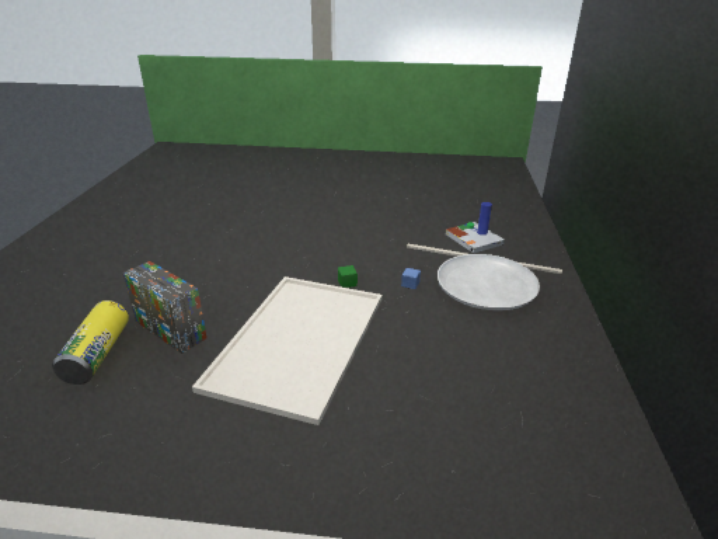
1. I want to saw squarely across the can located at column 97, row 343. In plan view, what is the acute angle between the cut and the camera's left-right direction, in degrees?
0 degrees.
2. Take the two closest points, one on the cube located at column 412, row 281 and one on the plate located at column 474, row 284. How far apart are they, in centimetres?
3 cm.
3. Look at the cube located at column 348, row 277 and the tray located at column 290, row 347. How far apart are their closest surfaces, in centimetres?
1 cm.
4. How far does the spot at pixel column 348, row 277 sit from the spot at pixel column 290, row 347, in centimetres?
19 cm.
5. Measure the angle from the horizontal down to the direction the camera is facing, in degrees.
31 degrees.
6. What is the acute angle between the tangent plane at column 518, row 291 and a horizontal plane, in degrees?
0 degrees.
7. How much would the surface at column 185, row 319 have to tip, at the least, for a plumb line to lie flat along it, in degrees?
0 degrees.
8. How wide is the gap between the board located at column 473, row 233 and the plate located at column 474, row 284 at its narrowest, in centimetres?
4 cm.
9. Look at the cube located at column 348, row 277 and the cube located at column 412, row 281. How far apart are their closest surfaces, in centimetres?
8 cm.
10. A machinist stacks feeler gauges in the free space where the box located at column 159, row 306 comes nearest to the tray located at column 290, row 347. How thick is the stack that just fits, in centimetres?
4 cm.
